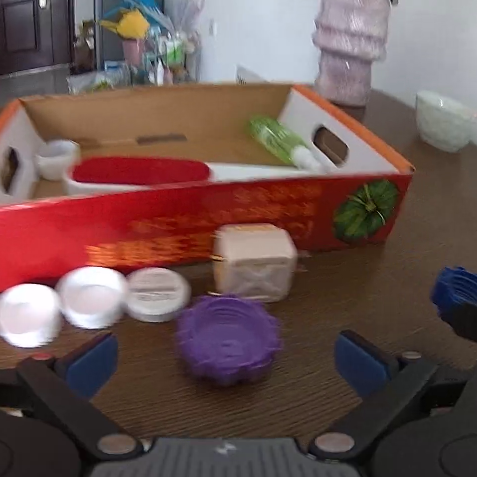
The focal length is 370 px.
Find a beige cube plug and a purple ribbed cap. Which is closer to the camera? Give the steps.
Beige cube plug: pixel (255, 267), depth ≈ 21.9 cm
Purple ribbed cap: pixel (229, 341), depth ≈ 18.9 cm
Comparison: 18.9 < 21.9
Closer to the camera: purple ribbed cap
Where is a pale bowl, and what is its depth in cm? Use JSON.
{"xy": [447, 127], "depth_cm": 47.6}
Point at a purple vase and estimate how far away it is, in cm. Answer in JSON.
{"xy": [350, 45], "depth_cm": 54.4}
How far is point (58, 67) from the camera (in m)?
3.924
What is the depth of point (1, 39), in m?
3.406
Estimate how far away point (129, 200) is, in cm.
20.7
